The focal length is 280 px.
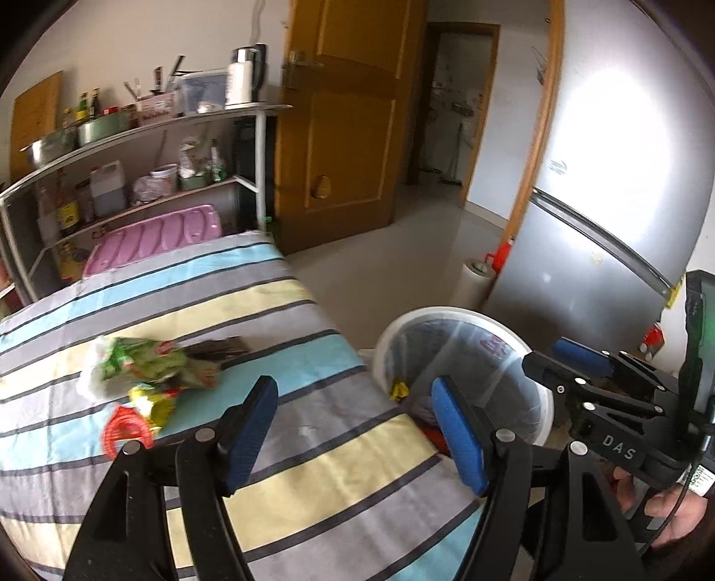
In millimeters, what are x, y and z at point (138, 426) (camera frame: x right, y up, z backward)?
(-157, -87, -141)

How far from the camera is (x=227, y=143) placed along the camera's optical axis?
1.055 metres

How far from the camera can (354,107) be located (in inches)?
41.36

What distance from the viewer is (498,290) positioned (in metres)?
0.744

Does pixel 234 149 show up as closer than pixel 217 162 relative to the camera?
No

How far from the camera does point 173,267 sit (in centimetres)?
32.7

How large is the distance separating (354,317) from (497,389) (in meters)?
0.720

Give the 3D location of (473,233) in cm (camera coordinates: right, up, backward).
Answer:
(91.9, 56.1, -191.3)

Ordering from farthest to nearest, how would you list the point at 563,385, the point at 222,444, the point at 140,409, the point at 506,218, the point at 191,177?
the point at 506,218, the point at 191,177, the point at 140,409, the point at 563,385, the point at 222,444

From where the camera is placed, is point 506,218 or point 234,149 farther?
point 506,218

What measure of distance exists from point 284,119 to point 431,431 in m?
1.159

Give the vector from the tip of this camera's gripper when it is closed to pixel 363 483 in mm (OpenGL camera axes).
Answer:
(7, -87, -33)

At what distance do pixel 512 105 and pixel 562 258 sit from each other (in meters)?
2.038

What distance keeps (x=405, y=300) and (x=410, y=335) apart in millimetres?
817

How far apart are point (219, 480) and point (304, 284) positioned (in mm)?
1137

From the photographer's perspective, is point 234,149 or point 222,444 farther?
point 234,149

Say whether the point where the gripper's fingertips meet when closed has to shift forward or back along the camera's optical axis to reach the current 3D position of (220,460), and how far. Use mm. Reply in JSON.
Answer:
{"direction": "back", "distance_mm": 68}

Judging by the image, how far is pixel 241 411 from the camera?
0.084m

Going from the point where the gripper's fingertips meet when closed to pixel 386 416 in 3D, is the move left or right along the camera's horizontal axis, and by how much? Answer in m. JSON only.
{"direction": "right", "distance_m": 0.027}

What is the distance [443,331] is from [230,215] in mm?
1260

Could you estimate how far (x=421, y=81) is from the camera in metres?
2.062

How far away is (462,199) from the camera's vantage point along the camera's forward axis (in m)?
2.366

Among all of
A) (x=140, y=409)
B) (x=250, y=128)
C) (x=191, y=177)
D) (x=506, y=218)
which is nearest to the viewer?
(x=140, y=409)

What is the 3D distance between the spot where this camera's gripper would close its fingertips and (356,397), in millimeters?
97

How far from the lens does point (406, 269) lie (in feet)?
4.503

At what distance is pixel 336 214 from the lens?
1392 millimetres

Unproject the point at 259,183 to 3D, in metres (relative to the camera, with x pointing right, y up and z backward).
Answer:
(-0.352, 0.462, -0.915)
